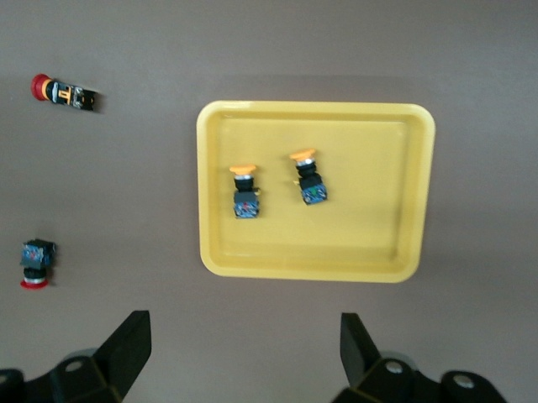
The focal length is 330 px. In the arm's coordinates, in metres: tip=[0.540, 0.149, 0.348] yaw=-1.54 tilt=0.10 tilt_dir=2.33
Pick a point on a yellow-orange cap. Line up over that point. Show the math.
Yellow-orange cap: pixel (239, 170)
Where the gripper would land: (278, 199)
Gap right in the image ≈ -0.053 m
Gap up in the image ≈ 0.050 m
Image right, in the arm's axes = (cos(yaw), sin(yaw)) = (cos(-1.54), sin(-1.54)) = (0.031, -1.000)
Image up, in the arm's axes = (-sin(yaw), cos(yaw)) = (1.000, 0.031)
Move = gap right × image right + gap up × image up = -0.053 × (0.031, -1.000) + 0.050 × (1.000, 0.031) = (0.048, 0.055) m
Goal = tip + move = (0.540, 0.149) + (0.048, 0.055) = (0.588, 0.204) m
Distance to move = √(0.048² + 0.055²) = 0.073 m
Already lined up (within 0.02 m)? 0.073 ≥ 0.02, so no
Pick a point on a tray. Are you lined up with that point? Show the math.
Tray: pixel (361, 235)
Where the gripper would land: (278, 199)
Gap right in the image ≈ 0.131 m
Gap up in the image ≈ -0.058 m
Image right, in the arm's axes = (cos(yaw), sin(yaw)) = (cos(-1.54), sin(-1.54)) = (0.031, -1.000)
Image up, in the arm's axes = (-sin(yaw), cos(yaw)) = (1.000, 0.031)
Move = gap right × image right + gap up × image up = 0.131 × (0.031, -1.000) + (-0.058) × (1.000, 0.031) = (-0.054, -0.133) m
Goal = tip + move = (0.540, 0.149) + (-0.054, -0.133) = (0.486, 0.016) m
Distance to move = √((-0.054)² + (-0.133)²) = 0.144 m
Lined up (within 0.02 m)? 0.144 ≥ 0.02, so no
